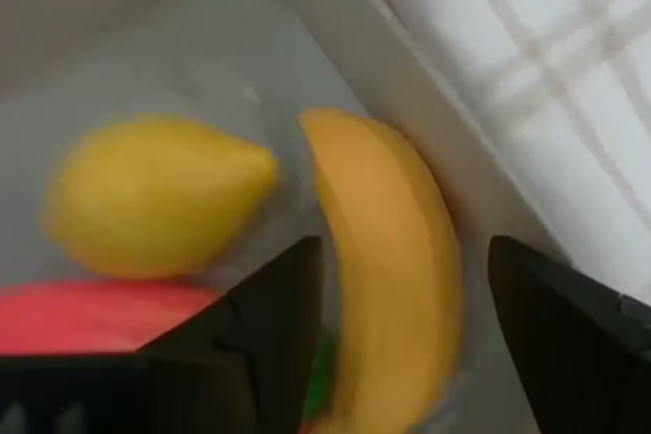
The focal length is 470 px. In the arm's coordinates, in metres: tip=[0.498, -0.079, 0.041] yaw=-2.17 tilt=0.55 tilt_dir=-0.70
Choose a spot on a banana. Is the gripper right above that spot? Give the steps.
Banana: pixel (387, 255)
Going straight down, the gripper lands at: (408, 261)
Offset right in the image ≈ -0.005 m
Offset up in the image ≈ 0.002 m
Image right, in the arm's axes = (cos(yaw), sin(yaw)) = (cos(-2.17), sin(-2.17)) = (-0.564, -0.826)
Image up, in the arm's axes = (-sin(yaw), cos(yaw)) = (0.826, -0.564)
Move = offset right × image right + offset up × image up = -0.005 × (-0.564, -0.826) + 0.002 × (0.826, -0.564) = (0.004, 0.003) m
Goal = tip + move = (0.498, -0.079) + (0.004, 0.003) = (0.502, -0.076) m
Length of the move = √(0.004² + 0.003²) = 0.005 m
Lined up (within 0.02 m)? 0.005 < 0.02, so yes
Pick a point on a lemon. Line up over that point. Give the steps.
Lemon: pixel (158, 197)
Going straight down, the gripper lands at: (408, 261)
Offset right in the image ≈ -0.059 m
Offset up in the image ≈ 0.015 m
Image right, in the arm's axes = (cos(yaw), sin(yaw)) = (cos(-2.17), sin(-2.17)) = (-0.564, -0.826)
Image up, in the arm's axes = (-sin(yaw), cos(yaw)) = (0.826, -0.564)
Move = offset right × image right + offset up × image up = -0.059 × (-0.564, -0.826) + 0.015 × (0.826, -0.564) = (0.046, 0.040) m
Goal = tip + move = (0.498, -0.079) + (0.046, 0.040) = (0.544, -0.039) m
Length of the move = √(0.046² + 0.040²) = 0.061 m
Lined up before moving (within 0.02 m)? 0.061 ≥ 0.02, so no
